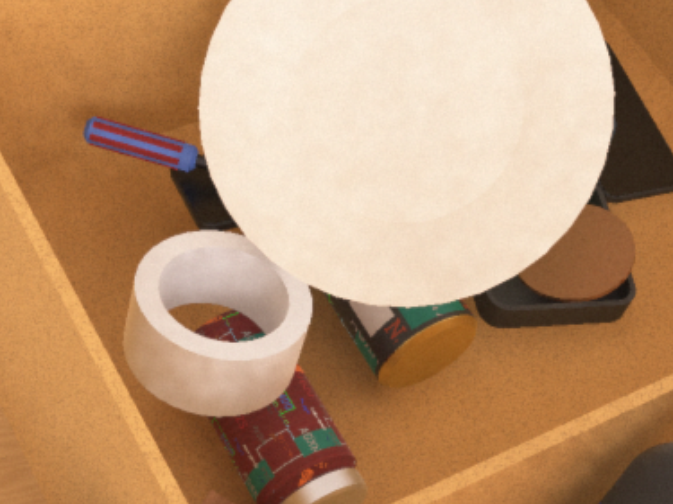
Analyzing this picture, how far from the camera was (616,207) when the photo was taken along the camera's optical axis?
1090 millimetres

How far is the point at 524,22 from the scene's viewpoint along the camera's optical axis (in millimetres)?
878

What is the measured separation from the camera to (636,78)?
1173 millimetres

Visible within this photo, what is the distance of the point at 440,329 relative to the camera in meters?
0.909

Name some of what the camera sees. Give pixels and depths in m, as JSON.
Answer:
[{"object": "screwdriver", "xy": [142, 144], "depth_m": 0.937}, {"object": "coaster", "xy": [584, 259], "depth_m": 1.023}, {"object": "jar", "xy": [288, 451], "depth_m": 0.850}]

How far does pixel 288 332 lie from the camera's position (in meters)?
0.825

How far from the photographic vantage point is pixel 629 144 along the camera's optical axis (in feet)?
3.668

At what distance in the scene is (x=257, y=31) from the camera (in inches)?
34.99

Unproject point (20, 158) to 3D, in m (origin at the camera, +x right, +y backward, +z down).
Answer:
(-0.213, -0.985, -0.063)

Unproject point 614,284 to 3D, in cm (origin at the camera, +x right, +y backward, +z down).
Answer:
(19.1, -100.5, 2.2)

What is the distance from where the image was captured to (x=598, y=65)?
2.824 feet
